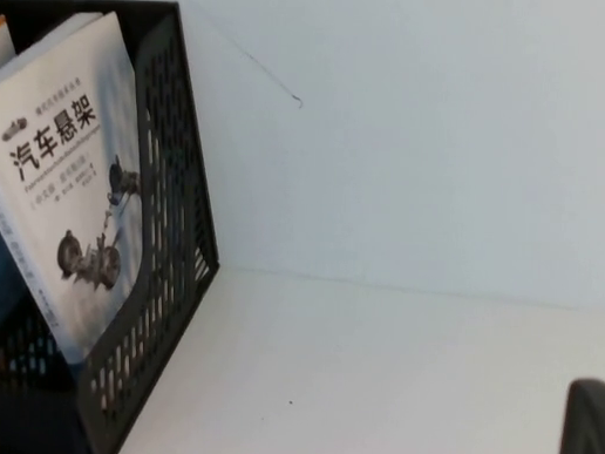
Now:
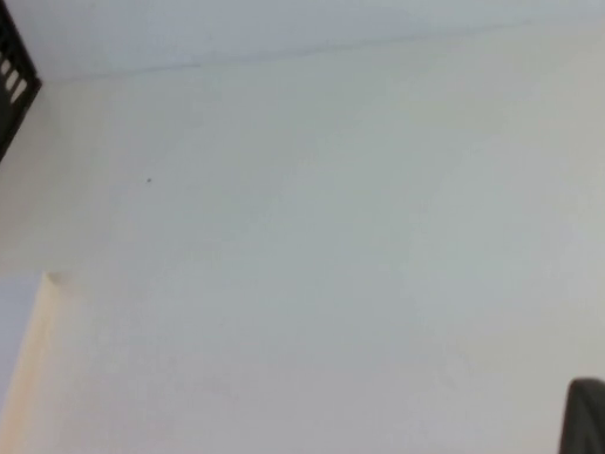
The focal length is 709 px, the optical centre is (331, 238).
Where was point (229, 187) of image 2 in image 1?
[356, 432]
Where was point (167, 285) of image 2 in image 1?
out of view
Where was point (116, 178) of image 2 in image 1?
[266, 394]
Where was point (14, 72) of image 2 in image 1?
[202, 265]
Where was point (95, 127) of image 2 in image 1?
[256, 331]
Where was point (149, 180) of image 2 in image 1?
[292, 404]
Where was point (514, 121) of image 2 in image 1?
out of view
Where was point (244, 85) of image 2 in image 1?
[383, 320]
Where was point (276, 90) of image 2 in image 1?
[409, 334]
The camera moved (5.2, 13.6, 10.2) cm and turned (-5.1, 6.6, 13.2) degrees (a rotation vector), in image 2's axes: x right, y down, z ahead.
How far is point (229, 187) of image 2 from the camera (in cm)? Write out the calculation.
Same point in image 1: (356, 432)
Lens distortion: small
With the camera's turn undone = (356, 432) rotated by (5.1, -6.6, -13.2) degrees = (311, 365)
Parallax in y = 365 - 187 = 178 px
Pixels from centre = 365 - 238 = 127 px
Depth = (focal length × move down - pixels from centre × move ahead) / parallax = (709 × 13.6 - 127 × 10.2) / 178 = (9642.4 - 1295.4) / 178 = 8347 / 178 = 46.9 cm
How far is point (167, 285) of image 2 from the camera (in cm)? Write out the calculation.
Same point in image 1: out of view, so can't triangulate
Estimated depth ≈ 40.6 cm
